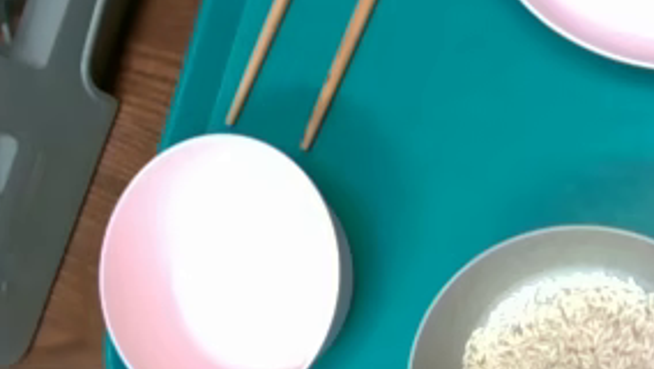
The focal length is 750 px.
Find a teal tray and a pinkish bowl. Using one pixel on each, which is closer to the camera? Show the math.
Teal tray: at (496, 137), depth ~ 31.5 cm
Pinkish bowl: at (224, 257), depth ~ 35.9 cm
Compare the depths: 31.5 < 35.9
Closer: teal tray
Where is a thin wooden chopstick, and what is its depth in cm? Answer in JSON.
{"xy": [362, 12], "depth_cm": 33.8}
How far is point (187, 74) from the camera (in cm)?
36.7
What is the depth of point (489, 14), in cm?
31.6
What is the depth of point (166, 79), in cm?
39.1
